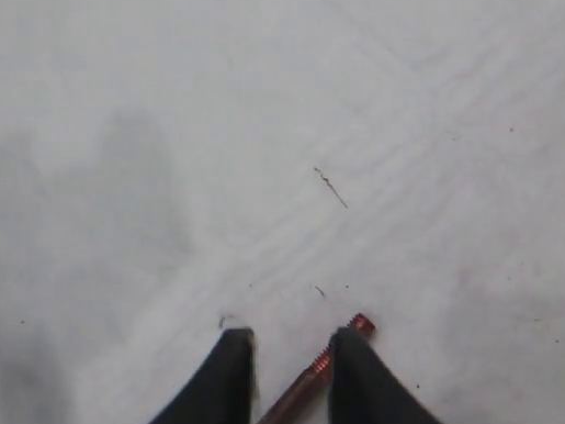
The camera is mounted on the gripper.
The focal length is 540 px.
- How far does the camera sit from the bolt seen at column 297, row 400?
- 197 millimetres
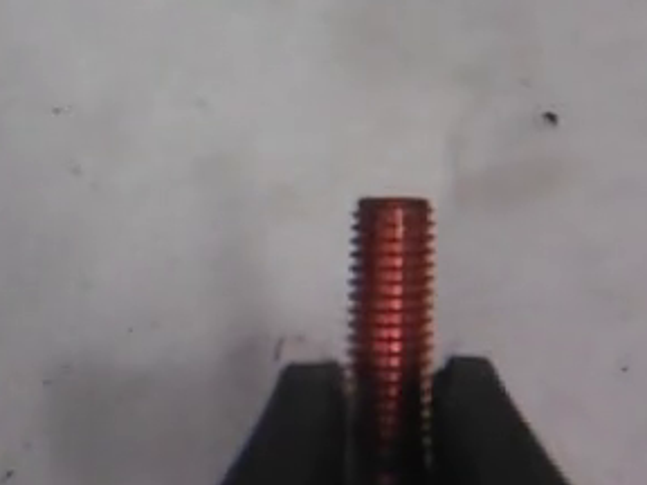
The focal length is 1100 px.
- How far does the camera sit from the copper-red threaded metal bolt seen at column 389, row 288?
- 106 millimetres
